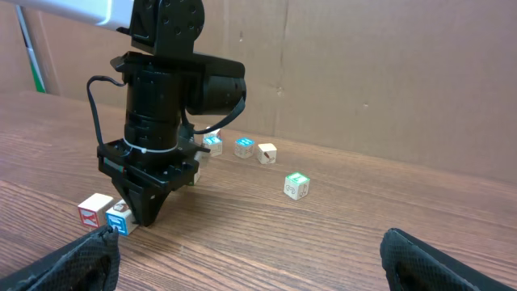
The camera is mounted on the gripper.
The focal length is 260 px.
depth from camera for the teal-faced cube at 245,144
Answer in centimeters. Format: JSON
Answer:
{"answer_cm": 53.3}
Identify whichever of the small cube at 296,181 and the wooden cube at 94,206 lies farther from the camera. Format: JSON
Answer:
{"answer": "small cube"}
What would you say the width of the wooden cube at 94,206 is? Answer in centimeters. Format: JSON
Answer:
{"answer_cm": 3.3}
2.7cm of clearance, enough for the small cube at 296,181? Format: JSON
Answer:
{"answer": false}
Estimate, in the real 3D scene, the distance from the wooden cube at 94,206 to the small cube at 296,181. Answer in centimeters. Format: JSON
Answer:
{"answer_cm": 28.7}
